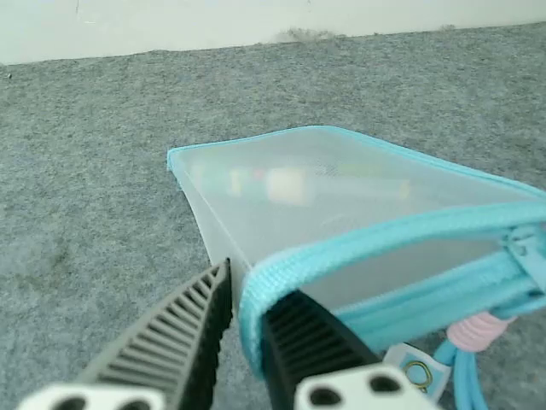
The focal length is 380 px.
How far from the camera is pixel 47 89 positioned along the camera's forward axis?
12.63 inches

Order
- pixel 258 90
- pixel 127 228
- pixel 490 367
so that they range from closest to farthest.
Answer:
pixel 490 367 < pixel 127 228 < pixel 258 90

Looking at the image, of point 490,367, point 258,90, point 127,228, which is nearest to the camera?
point 490,367

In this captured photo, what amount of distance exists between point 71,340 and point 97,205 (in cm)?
8.5

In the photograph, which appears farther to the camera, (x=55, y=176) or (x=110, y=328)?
(x=55, y=176)

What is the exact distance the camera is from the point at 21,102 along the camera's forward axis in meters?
0.312

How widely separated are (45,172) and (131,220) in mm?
80

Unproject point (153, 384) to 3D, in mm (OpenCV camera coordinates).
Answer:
(-24, 37, 79)

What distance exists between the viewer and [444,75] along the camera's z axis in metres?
0.307

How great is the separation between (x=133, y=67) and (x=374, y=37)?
0.695ft

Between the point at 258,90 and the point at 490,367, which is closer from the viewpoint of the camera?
the point at 490,367

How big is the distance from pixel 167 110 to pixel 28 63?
0.157m

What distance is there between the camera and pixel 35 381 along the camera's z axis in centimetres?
18.9

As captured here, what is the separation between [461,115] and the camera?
0.280 meters

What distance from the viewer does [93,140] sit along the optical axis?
0.283m

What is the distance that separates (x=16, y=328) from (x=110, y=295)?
0.050 meters

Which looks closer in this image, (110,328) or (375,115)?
(110,328)

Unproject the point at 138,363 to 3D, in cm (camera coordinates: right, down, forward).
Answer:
(-2.9, 3.5, 8.6)

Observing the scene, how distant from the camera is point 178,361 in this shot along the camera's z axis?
8.6 centimetres

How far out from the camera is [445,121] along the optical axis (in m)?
0.277

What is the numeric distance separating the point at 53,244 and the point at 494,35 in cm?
38.2

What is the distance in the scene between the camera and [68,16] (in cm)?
33.0

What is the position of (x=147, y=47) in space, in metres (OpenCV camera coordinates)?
(-0.112, -0.143, 0.349)
